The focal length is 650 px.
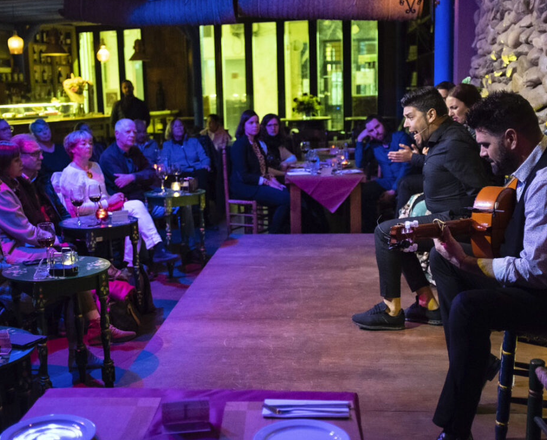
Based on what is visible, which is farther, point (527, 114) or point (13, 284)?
point (13, 284)

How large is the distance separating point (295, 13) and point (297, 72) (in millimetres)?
6003

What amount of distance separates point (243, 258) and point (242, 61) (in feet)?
31.4

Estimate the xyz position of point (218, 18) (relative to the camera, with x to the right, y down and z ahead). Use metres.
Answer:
(-0.66, -2.43, 7.85)

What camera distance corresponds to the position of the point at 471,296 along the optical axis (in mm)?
2260

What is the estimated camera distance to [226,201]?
6.43m

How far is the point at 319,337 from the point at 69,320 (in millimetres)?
1383

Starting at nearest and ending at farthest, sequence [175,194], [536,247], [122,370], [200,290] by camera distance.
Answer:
1. [536,247]
2. [122,370]
3. [200,290]
4. [175,194]

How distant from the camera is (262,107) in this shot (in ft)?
46.3

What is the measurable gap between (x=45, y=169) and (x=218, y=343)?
2513 mm

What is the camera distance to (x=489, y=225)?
2552 mm

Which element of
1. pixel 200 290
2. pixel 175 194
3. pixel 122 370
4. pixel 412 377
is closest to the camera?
pixel 412 377

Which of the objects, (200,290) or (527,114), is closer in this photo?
(527,114)

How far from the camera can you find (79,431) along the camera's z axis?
1512 mm

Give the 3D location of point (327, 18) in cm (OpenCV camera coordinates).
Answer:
(65, -246, 797)

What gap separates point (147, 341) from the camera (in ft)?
13.2

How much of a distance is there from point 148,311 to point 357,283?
1.47 meters

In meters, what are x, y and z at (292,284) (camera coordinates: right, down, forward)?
(0.13, 0.44, 4.38)

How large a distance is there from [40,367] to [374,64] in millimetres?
11686

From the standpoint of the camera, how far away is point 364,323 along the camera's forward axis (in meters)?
3.57

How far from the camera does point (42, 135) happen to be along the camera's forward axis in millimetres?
5954

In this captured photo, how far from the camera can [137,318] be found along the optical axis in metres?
4.28

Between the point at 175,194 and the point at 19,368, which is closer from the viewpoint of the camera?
the point at 19,368
